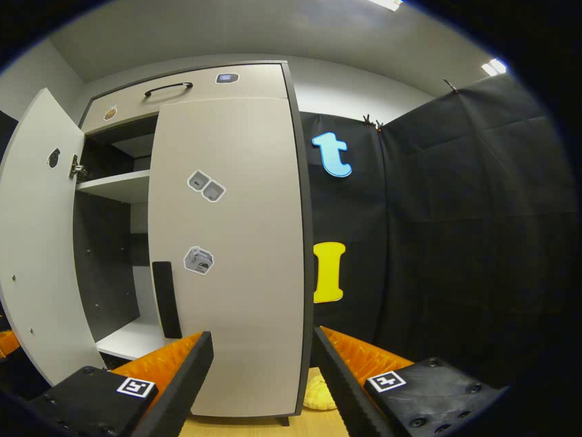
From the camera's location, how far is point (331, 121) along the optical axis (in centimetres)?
115.6

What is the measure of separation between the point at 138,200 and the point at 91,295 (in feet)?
1.166

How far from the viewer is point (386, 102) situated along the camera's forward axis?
1.570 m

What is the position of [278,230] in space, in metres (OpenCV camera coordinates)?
(-0.019, 0.021, 0.344)

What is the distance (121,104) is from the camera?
0.334m

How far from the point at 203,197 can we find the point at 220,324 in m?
0.242

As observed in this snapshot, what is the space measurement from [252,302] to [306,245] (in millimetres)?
136

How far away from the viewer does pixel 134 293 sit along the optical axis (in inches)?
21.37

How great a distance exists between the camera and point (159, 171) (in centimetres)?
32.5

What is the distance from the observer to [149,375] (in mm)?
64

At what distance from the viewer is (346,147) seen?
1134 mm

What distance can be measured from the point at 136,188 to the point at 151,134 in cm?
17.1

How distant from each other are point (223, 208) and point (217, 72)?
0.377 metres

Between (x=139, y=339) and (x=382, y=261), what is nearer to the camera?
(x=139, y=339)

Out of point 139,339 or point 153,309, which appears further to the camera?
point 153,309

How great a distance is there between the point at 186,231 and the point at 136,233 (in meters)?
0.421

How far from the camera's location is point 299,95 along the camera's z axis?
48.48 inches

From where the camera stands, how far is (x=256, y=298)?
32.6 cm

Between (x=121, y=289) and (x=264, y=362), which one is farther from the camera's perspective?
(x=121, y=289)

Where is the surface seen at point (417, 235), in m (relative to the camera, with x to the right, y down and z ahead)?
(0.609, 0.080, 0.926)

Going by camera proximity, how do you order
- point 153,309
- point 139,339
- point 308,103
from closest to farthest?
1. point 139,339
2. point 153,309
3. point 308,103

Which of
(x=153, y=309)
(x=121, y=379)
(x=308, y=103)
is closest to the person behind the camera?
(x=121, y=379)

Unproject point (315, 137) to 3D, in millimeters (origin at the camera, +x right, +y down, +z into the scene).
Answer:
(144, -488, 1099)
